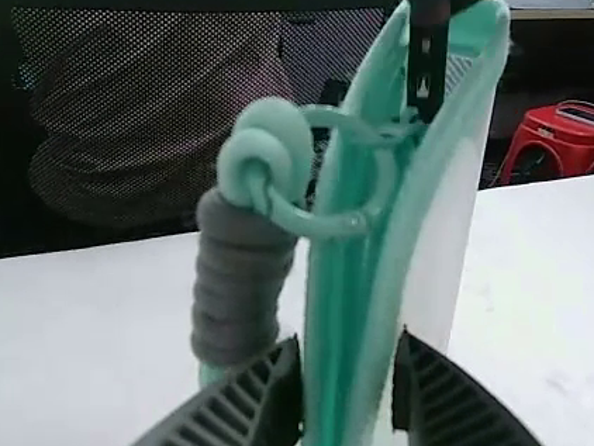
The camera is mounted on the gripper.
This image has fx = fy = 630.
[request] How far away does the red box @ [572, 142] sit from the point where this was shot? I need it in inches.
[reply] 57.3 in
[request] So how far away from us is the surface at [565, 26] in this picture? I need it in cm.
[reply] 183.9 cm
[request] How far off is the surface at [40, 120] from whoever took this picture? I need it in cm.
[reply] 73.7 cm
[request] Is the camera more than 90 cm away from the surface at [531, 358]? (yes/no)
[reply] No
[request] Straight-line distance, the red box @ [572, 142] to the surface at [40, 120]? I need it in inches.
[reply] 46.4 in
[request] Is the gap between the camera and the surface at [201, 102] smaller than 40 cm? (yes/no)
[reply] No
